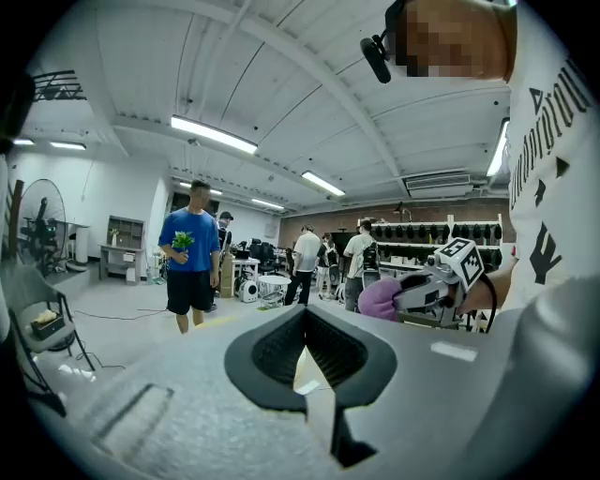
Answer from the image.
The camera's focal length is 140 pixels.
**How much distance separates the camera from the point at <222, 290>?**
258.6 cm

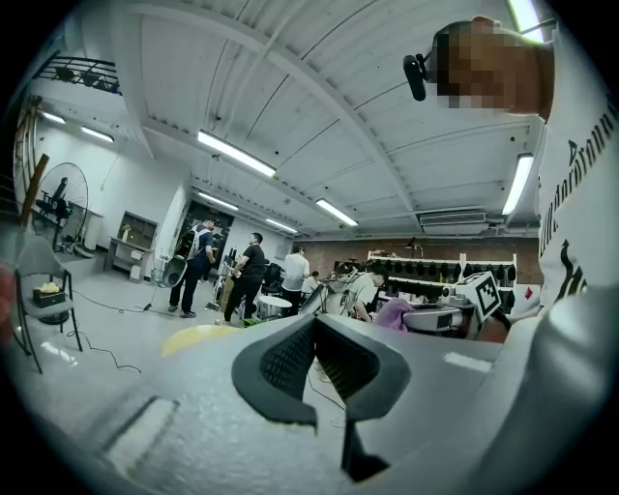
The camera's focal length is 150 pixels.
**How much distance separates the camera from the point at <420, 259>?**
262.2 cm

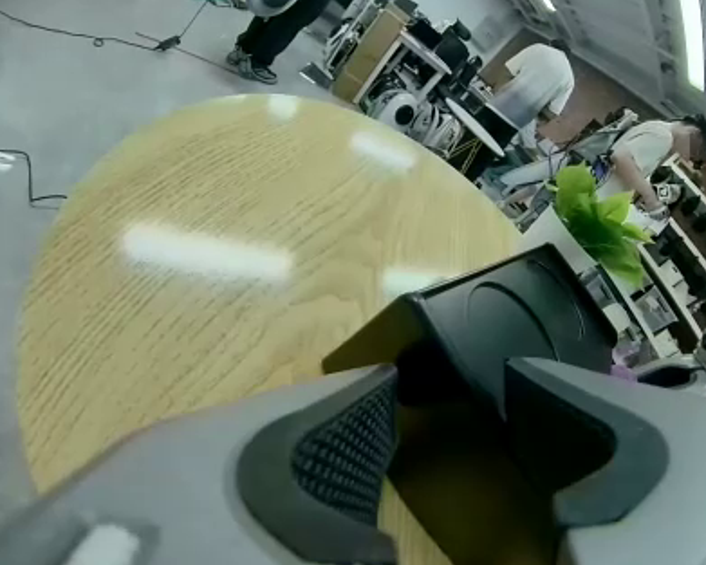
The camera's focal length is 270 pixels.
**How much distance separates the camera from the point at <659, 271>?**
162.6 cm

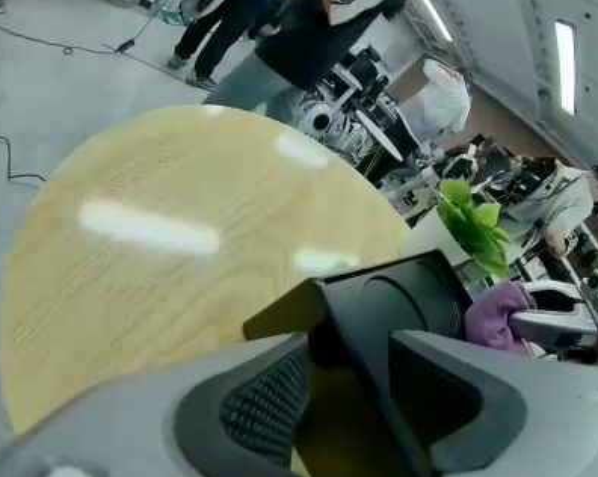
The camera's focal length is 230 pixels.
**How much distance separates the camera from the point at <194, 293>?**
16.8 cm

